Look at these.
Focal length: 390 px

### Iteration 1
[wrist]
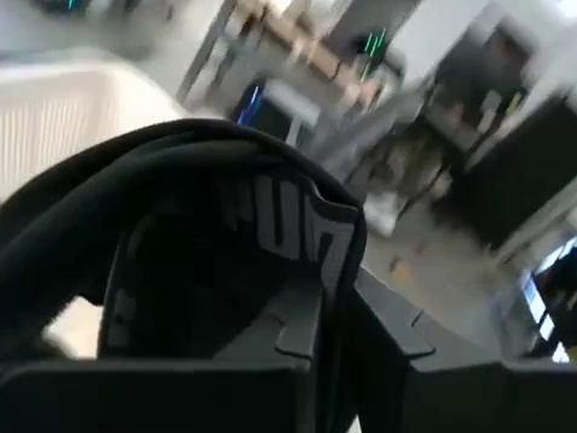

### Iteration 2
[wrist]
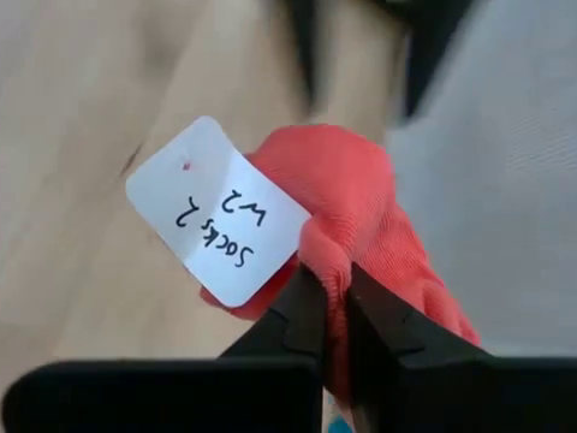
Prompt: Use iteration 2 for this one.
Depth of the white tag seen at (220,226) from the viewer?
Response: Seen from the camera, the white tag seen at (220,226) lies at a depth of 11.1 cm.

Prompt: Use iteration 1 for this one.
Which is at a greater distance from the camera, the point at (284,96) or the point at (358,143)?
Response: Measured from the camera, the farther of the point at (284,96) and the point at (358,143) is the point at (284,96).

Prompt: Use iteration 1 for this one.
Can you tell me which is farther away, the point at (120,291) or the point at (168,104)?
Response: Looking at the point at (120,291) and the point at (168,104), the one further back is the point at (168,104).

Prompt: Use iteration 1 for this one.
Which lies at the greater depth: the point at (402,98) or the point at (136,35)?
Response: Of the point at (402,98) and the point at (136,35), the one sitting further away is the point at (136,35).

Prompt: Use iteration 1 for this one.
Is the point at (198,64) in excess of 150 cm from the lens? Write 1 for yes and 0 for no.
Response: 1

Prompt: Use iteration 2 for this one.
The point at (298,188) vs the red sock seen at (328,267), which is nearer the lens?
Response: Comparing how far the point at (298,188) and the red sock seen at (328,267) are from the camera, the nearer is the red sock seen at (328,267).

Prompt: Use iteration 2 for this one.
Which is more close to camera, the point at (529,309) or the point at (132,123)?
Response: In the comparison between the point at (529,309) and the point at (132,123), the closer to the camera is the point at (529,309).

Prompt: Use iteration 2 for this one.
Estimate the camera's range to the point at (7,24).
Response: The distance from the camera to the point at (7,24) is 25.3 cm.

